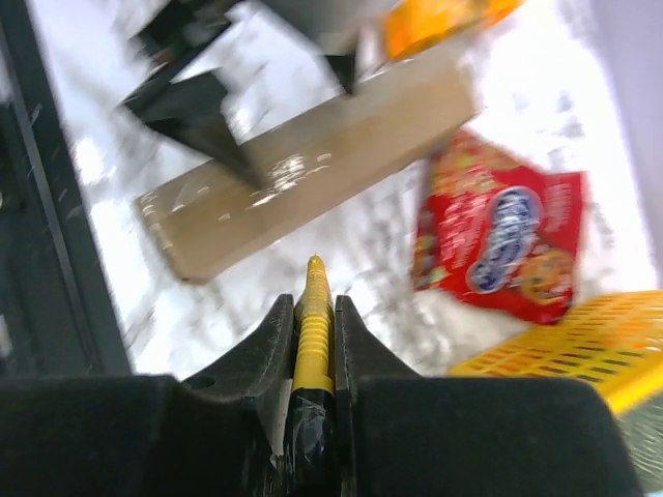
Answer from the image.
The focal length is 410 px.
The box at (337, 149) is the target. Does the red foil snack bag at (500, 222) need to go farther from the camera or closer to it to reach it? Answer with one word. Return JSON.
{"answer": "closer"}
To bring the red foil snack bag at (500, 222) to the box at (337, 149), should the robot move it toward the left or the right side of the image? Return JSON.
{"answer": "left"}
Is the width of the box at (337, 149) over 30 millimeters? Return JSON.
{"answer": true}
